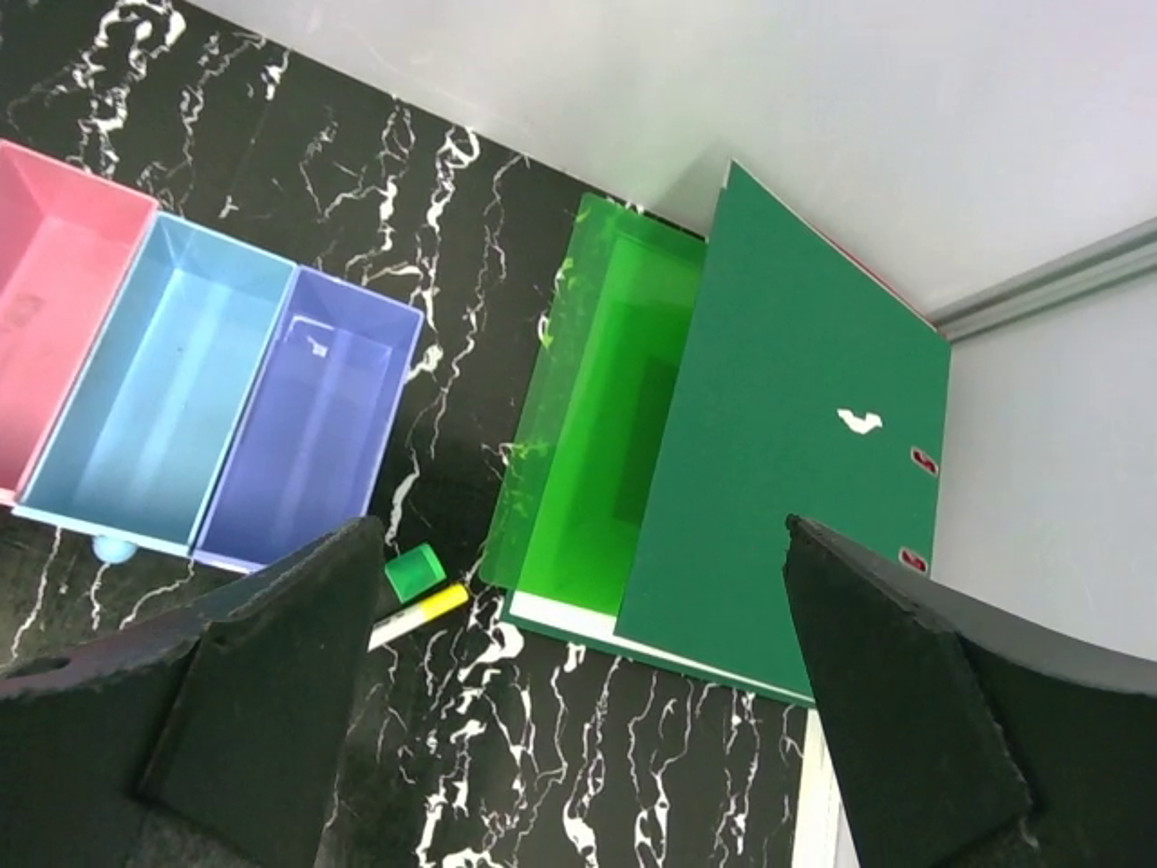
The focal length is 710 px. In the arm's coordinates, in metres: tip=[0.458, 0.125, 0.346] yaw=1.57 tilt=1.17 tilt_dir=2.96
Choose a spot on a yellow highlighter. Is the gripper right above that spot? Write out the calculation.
Yellow highlighter: pixel (452, 595)
Spot straight below the gripper: (376, 597)
Gap right in the picture ≈ 0.047 m
Gap up in the picture ≈ 0.002 m
Picture right, in the arm's axes = (cos(yaw), sin(yaw)) = (cos(1.57), sin(1.57)) = (0.001, 1.000)
Picture up, in the arm's axes = (-sin(yaw), cos(yaw)) = (-1.000, 0.001)
Move = gap right * picture right + gap up * picture up = 0.047 * (0.001, 1.000) + 0.002 * (-1.000, 0.001) = (-0.002, 0.047) m
New position = tip + move = (0.458, 0.125) + (-0.002, 0.047) = (0.456, 0.172) m
Distance to move = sqrt((-0.002)^2 + 0.047^2) = 0.047 m
Lined up (within 0.02 m)? 0.047 >= 0.02, so no
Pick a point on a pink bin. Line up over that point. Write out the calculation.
Pink bin: pixel (75, 226)
Spot straight below the gripper: (376, 597)
Gap right in the picture ≈ -0.189 m
Gap up in the picture ≈ 0.209 m
Picture right, in the arm's axes = (cos(yaw), sin(yaw)) = (cos(1.57), sin(1.57)) = (0.001, 1.000)
Picture up, in the arm's axes = (-sin(yaw), cos(yaw)) = (-1.000, 0.001)
Move = gap right * picture right + gap up * picture up = -0.189 * (0.001, 1.000) + 0.209 * (-1.000, 0.001) = (-0.209, -0.189) m
New position = tip + move = (0.458, 0.125) + (-0.209, -0.189) = (0.249, -0.064) m
Distance to move = sqrt((-0.209)^2 + (-0.189)^2) = 0.282 m
Already lined up (within 0.02 m)? 0.282 >= 0.02, so no
